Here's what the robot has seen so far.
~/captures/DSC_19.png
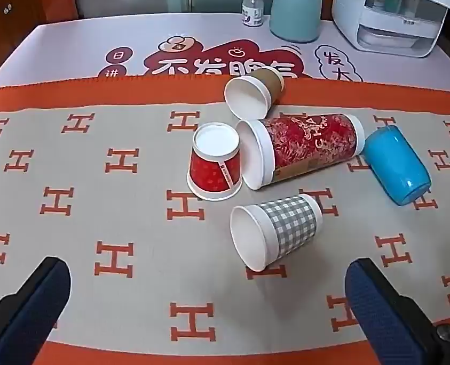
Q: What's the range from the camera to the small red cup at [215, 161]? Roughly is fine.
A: 14 inches
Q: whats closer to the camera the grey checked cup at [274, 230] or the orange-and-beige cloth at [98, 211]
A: the grey checked cup
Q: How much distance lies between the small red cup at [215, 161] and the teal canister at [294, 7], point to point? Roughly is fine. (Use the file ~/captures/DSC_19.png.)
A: 17 inches
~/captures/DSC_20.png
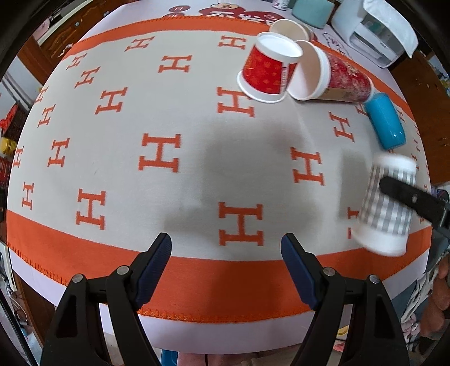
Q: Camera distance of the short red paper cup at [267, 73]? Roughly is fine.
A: 6 inches
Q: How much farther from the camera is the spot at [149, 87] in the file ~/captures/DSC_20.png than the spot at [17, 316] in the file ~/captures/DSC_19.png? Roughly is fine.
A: 4 inches
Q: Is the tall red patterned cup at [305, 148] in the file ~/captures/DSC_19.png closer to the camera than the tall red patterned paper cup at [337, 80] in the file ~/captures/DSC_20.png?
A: no
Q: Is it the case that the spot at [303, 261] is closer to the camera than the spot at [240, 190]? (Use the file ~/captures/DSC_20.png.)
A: yes
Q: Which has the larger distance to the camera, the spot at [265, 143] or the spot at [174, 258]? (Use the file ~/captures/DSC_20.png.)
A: the spot at [265, 143]
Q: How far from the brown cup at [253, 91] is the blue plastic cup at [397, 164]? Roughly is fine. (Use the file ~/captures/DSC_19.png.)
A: 9 inches
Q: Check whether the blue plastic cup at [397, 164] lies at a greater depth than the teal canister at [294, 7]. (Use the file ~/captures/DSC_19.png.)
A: no
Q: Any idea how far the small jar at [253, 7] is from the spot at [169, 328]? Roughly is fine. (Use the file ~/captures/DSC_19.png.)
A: 26 inches
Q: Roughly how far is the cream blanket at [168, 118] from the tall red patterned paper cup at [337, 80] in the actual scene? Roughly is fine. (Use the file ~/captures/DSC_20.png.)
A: 8 inches
